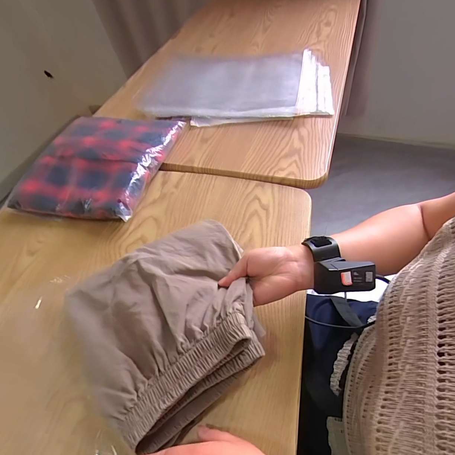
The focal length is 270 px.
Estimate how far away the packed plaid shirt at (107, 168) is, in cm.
54.1
